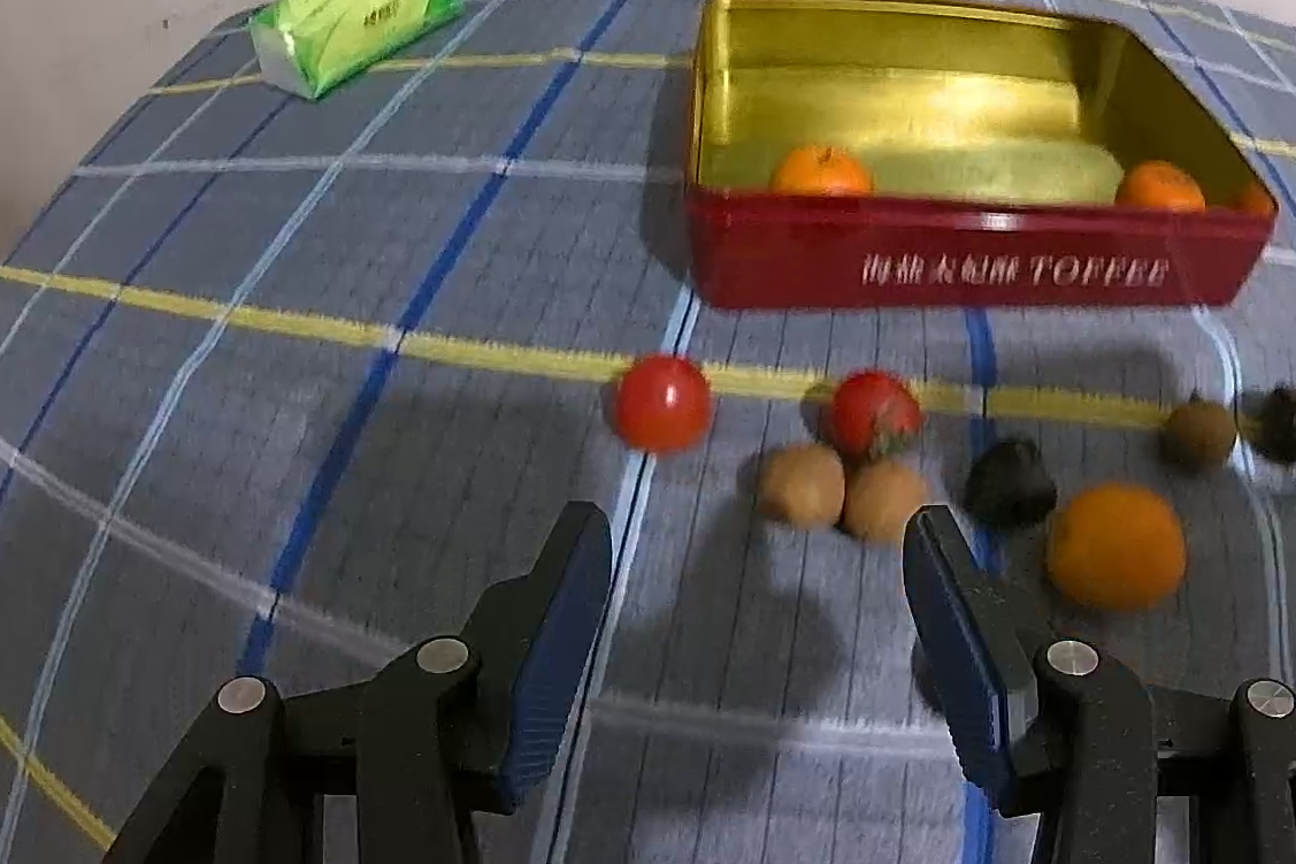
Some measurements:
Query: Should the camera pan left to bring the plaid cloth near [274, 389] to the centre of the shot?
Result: yes
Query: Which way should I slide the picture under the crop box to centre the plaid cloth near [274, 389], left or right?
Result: right
